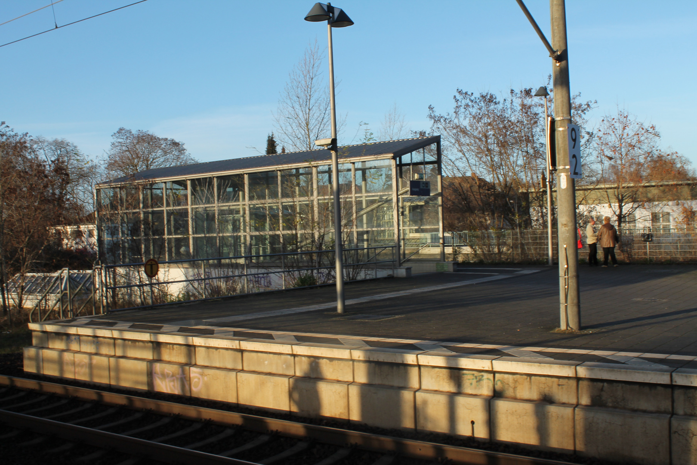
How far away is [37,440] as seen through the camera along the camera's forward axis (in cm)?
651

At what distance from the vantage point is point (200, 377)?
7852mm

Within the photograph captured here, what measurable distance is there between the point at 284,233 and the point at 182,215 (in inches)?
241

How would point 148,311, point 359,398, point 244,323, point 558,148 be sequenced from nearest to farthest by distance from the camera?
point 359,398, point 558,148, point 244,323, point 148,311

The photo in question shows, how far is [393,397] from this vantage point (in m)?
6.25

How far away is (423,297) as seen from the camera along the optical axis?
41.7ft

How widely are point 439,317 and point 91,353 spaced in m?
5.72

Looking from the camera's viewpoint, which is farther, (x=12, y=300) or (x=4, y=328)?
(x=12, y=300)

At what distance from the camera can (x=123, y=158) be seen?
165ft

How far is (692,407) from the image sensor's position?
15.6 ft

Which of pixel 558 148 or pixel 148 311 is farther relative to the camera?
pixel 148 311

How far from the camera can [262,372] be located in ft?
24.2

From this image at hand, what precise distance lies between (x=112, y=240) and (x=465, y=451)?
69.8 feet

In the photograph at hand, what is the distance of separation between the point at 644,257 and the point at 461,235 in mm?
7807

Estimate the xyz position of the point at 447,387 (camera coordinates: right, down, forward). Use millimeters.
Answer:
(1045, 1635, 6020)

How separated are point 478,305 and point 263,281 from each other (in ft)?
22.8

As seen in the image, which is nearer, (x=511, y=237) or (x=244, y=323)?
(x=244, y=323)

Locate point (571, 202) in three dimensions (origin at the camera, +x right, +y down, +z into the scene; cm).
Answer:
(306, -42, 784)

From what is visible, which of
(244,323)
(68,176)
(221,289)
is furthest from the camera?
(68,176)

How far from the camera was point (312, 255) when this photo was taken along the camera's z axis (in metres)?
17.4

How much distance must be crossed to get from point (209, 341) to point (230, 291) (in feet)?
24.4

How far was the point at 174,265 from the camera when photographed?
2367 centimetres

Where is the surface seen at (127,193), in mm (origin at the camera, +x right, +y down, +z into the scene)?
(-9364, -1647, 24156)
